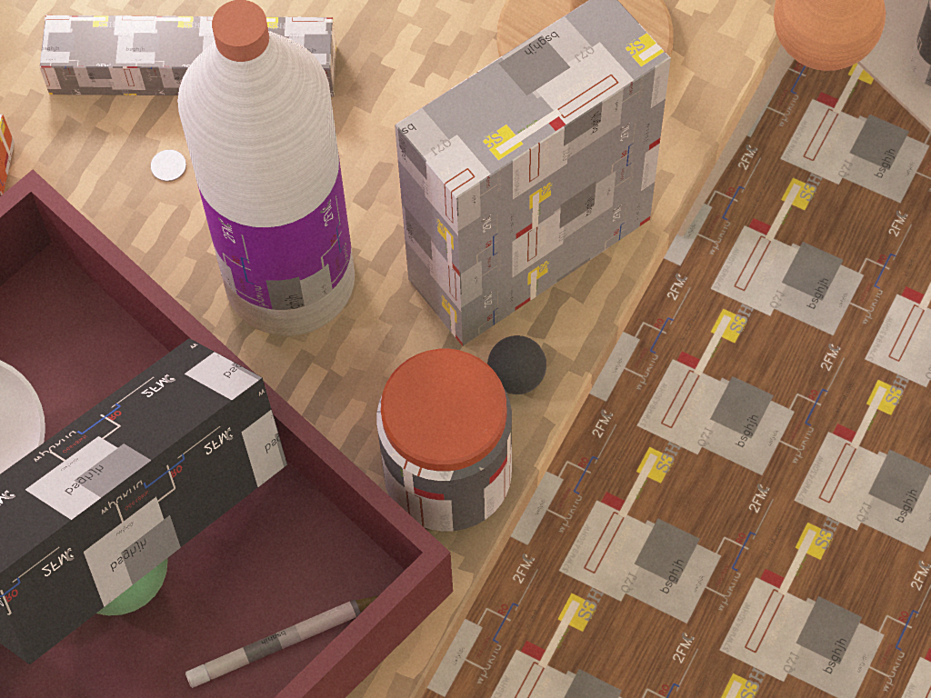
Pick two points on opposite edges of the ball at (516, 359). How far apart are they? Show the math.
True size ~ 3.8 cm
Edges: (503, 339), (535, 387)
Apparent size = sqrt((535 - 503)**2 + (387 - 339)**2) = 58 px
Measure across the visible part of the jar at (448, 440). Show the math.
True size ~ 7.9 cm
Edges: (379, 440), (511, 440)
Apparent size = 511 - 379 = 132 px
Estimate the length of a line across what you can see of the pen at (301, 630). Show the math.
True size ~ 12.5 cm
Edges: (188, 680), (375, 599)
Apparent size = sqrt((375 - 188)**2 + (680 - 599)**2) = 204 px
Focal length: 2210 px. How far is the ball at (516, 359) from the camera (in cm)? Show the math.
Distance from the camera = focal length * true size / apparent size = 2210 * 3.8 / 58 = 144.8 cm
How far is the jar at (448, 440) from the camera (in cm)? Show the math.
Distance from the camera = focal length * true size / apparent size = 2210 * 7.9 / 132 = 132.3 cm
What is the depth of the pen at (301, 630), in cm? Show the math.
Distance from the camera = focal length * true size / apparent size = 2210 * 12.5 / 204 = 135.4 cm
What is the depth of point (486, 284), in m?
1.407
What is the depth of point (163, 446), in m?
1.283
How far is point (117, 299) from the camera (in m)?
1.470
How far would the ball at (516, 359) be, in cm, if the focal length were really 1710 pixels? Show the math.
Distance from the camera = focal length * true size / apparent size = 1710 * 3.8 / 58 = 112.0 cm
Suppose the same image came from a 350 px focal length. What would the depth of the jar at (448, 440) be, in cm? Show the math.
Distance from the camera = focal length * true size / apparent size = 350 * 7.9 / 132 = 20.9 cm
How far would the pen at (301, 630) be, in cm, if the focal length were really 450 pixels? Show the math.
Distance from the camera = focal length * true size / apparent size = 450 * 12.5 / 204 = 27.6 cm
